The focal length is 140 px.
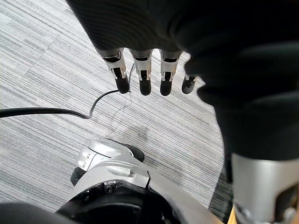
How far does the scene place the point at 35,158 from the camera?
19.94 inches

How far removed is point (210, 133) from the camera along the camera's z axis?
69.9 cm

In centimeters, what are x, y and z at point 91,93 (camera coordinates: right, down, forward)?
(-26.2, -9.8, 59.1)

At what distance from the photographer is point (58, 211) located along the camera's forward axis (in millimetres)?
101

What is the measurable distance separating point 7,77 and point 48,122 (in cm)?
23.1

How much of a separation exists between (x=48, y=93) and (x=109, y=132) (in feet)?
0.91

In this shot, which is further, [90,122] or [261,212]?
[90,122]

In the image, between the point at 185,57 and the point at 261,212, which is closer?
the point at 261,212

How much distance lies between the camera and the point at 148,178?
126 mm

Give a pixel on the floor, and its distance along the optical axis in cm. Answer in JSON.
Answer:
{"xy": [42, 56], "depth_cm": 56.8}

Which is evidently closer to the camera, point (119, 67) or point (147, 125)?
point (119, 67)

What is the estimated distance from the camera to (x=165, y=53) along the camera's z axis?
0.347 feet

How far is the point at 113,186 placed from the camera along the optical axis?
118mm

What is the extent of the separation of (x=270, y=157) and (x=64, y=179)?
0.64 m

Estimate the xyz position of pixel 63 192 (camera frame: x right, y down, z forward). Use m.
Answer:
(-0.326, 0.275, 0.510)

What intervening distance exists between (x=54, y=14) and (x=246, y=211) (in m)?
0.87

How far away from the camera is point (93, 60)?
2.014 ft

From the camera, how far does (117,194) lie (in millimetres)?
112
